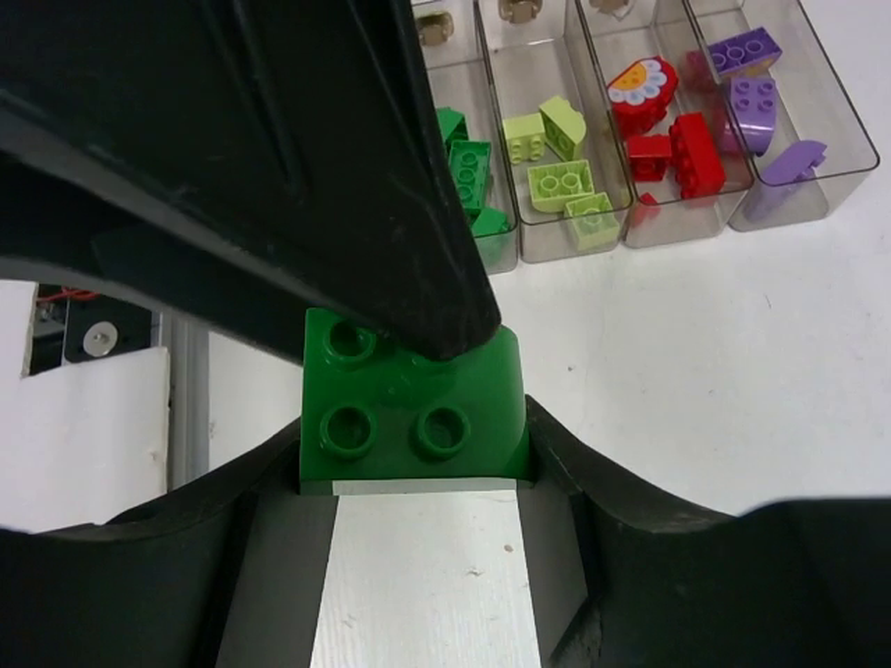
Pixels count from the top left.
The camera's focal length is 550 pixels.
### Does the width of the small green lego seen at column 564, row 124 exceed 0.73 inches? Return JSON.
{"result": true}

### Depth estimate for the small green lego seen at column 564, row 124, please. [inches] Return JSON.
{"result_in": 16.7}

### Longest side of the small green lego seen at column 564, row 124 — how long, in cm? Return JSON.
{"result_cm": 5.2}

